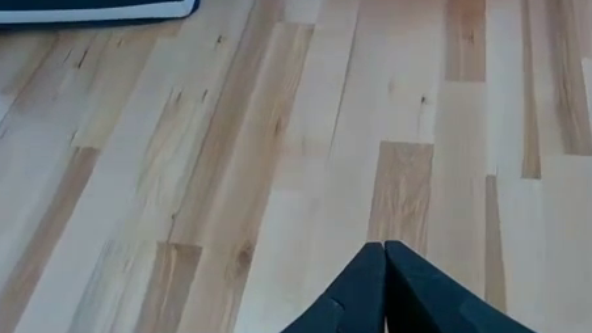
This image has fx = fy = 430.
<question>Find the distance between the spot at (93, 269) and the camera. I need it in cm.</question>
<answer>about 36.9 centimetres</answer>
<question>Camera distance of the spot at (449, 209) (cm)?</question>
<answer>about 32.9 centimetres</answer>
<question>How far are the spot at (50, 227) and the spot at (17, 60) from each other (cm)?</question>
<answer>about 24.2 centimetres</answer>
<question>If you stretched a string from the spot at (108, 125) straight to the spot at (449, 209), how long would it be (cm)?</question>
<answer>about 34.1 centimetres</answer>
